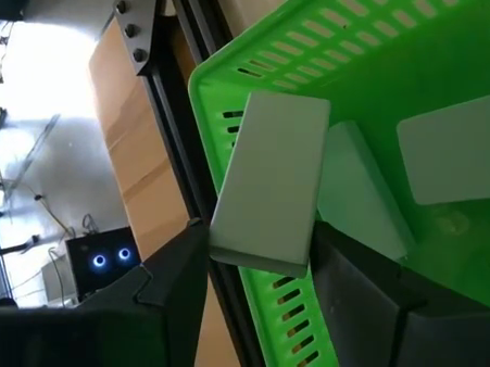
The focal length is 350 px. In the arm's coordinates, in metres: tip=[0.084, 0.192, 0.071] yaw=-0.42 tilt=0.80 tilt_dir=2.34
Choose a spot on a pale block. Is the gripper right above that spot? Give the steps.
Pale block: pixel (271, 180)
Where the gripper would land: (260, 235)
Error right in the image ≈ 0.003 m
Error up in the image ≈ 0.018 m
Image right, in the arm's axes = (cos(yaw), sin(yaw)) = (cos(-0.42), sin(-0.42)) = (0.913, -0.408)
Image up, in the arm's axes = (-sin(yaw), cos(yaw)) = (0.408, 0.913)
Move = error right · image right + error up · image up = 0.003 · (0.913, -0.408) + 0.018 · (0.408, 0.913) = (0.010, 0.015) m
New position = tip + move = (0.084, 0.192) + (0.010, 0.015) = (0.094, 0.207) m
Length of the move = √(0.010² + 0.015²) = 0.018 m
Lined up (within 0.02 m)? 0.018 < 0.02, so yes
